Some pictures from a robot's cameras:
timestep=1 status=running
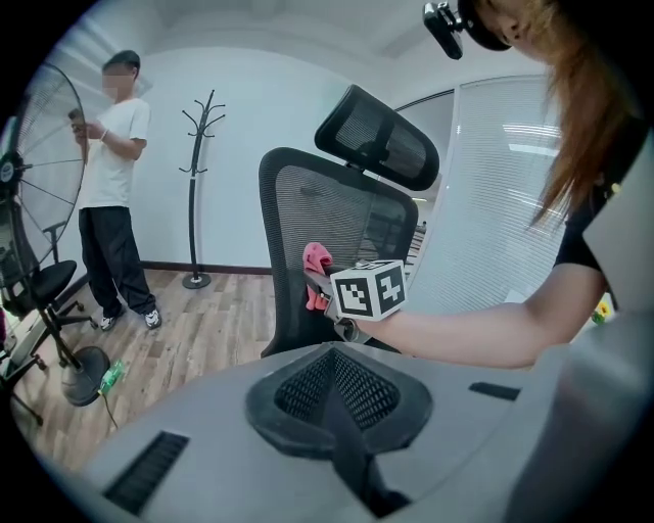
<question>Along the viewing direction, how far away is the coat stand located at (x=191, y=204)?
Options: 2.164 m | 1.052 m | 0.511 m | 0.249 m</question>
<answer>1.052 m</answer>
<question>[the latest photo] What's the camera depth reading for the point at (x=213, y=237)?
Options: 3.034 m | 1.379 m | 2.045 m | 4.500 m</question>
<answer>1.379 m</answer>
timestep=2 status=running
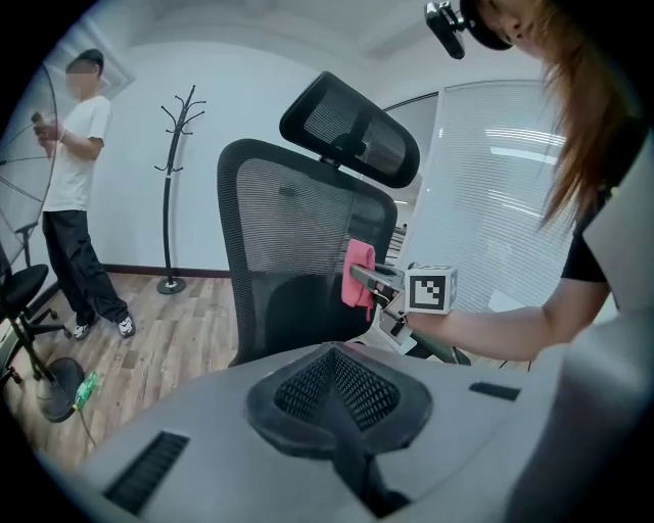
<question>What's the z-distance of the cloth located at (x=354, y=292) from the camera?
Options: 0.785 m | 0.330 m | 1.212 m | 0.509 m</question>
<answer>0.330 m</answer>
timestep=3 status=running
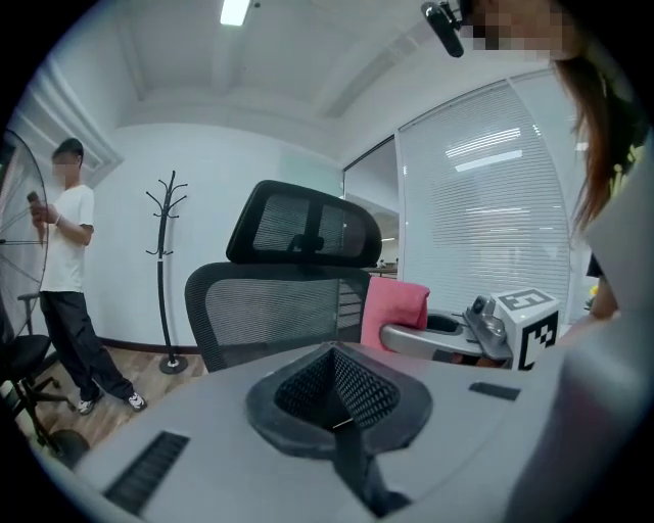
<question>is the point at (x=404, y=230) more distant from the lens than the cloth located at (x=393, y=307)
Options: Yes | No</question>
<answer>Yes</answer>
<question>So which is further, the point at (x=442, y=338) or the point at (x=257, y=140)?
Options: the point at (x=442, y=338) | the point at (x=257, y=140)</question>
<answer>the point at (x=257, y=140)</answer>
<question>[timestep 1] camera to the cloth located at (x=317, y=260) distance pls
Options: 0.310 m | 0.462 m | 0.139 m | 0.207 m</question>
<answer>0.310 m</answer>
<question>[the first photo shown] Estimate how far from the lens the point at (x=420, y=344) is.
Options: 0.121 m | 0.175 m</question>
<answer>0.175 m</answer>
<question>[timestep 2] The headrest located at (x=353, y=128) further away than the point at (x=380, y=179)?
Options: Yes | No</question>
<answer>No</answer>
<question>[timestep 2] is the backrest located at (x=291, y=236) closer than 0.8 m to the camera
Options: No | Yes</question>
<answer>Yes</answer>
